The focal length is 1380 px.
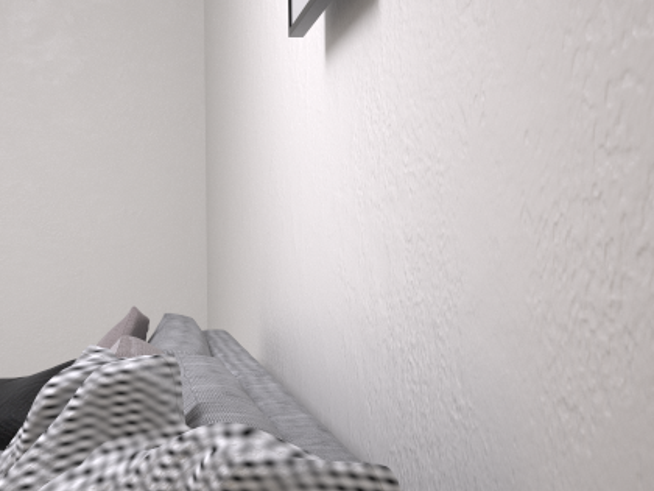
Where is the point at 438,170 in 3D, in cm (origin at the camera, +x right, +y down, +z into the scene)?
(13, -9, 164)

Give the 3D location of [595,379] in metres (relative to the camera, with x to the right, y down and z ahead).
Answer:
(0.21, 0.10, 1.09)

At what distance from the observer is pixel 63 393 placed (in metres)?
1.47

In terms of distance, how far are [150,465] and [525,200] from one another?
0.43 meters

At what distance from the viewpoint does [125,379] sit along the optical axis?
4.71ft

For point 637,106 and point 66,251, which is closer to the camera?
point 637,106

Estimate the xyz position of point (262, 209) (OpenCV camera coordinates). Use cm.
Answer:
(-19, -10, 399)

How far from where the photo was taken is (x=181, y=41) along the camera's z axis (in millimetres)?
7397

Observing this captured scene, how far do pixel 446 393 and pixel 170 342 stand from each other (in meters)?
1.47

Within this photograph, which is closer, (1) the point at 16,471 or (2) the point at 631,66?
(2) the point at 631,66

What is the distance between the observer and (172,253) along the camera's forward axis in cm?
739

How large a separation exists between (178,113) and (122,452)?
20.0 feet

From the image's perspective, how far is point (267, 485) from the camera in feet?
3.94

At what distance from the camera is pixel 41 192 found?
7293 millimetres

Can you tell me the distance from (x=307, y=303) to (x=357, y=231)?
70cm

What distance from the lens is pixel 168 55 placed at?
7389mm

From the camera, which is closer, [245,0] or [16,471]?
[16,471]

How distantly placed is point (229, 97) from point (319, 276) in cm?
276

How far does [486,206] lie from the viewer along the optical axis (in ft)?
4.66

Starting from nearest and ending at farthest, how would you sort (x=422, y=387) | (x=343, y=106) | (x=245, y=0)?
1. (x=422, y=387)
2. (x=343, y=106)
3. (x=245, y=0)

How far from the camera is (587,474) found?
1114mm

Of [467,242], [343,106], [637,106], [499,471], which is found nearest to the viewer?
[637,106]

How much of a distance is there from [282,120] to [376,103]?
4.44 feet
